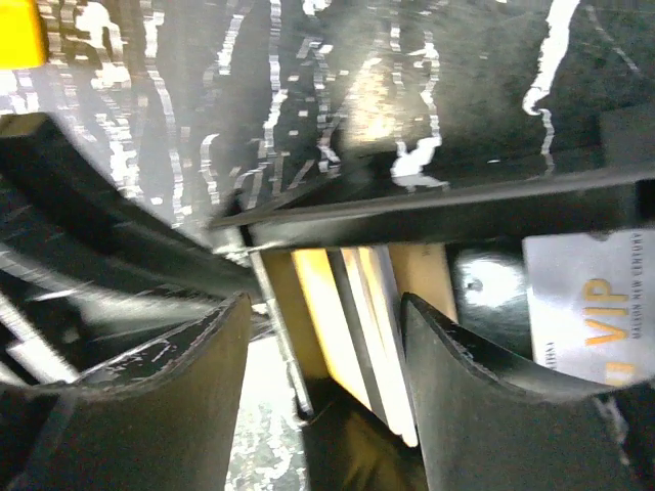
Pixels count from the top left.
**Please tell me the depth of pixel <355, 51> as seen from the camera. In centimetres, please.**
15.3 cm

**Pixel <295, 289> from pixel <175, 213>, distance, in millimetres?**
124 mm

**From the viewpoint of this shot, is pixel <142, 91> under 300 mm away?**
yes

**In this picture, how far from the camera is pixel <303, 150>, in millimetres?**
183 mm

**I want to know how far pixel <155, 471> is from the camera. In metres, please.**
0.068 m

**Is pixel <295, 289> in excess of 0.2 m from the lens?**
no

